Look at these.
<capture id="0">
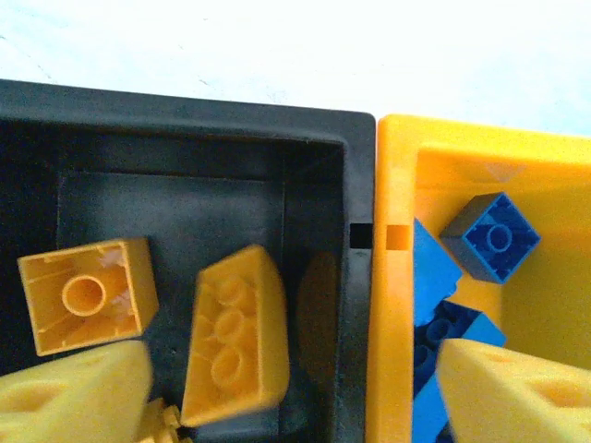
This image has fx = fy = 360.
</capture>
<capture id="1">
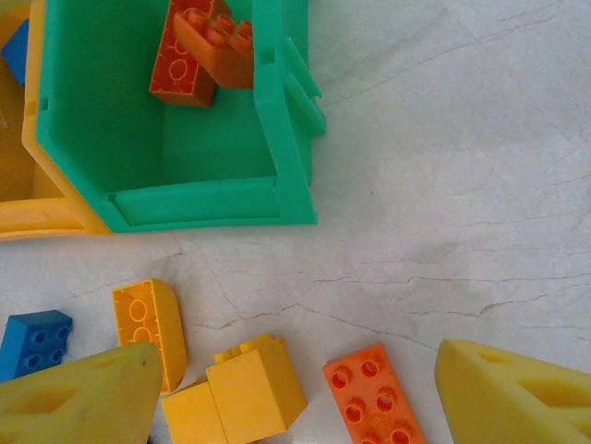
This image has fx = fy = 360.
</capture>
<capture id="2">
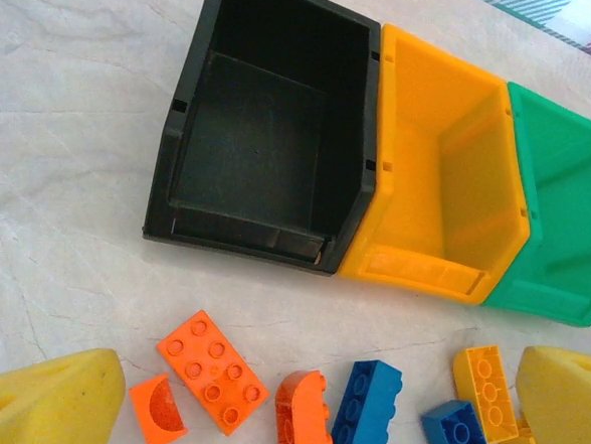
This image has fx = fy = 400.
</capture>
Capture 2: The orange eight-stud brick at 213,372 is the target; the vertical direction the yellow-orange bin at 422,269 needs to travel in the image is down.
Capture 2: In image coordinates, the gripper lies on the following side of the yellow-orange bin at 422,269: left.
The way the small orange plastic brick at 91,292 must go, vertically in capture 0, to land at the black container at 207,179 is up.
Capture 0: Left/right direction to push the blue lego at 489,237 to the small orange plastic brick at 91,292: left.
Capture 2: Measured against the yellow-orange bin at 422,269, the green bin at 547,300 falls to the right in the image.
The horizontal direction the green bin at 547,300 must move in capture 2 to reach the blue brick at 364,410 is left.
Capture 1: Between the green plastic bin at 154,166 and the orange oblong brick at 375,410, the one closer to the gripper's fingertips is the orange oblong brick.
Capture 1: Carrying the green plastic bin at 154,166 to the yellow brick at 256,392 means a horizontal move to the right in the frame.
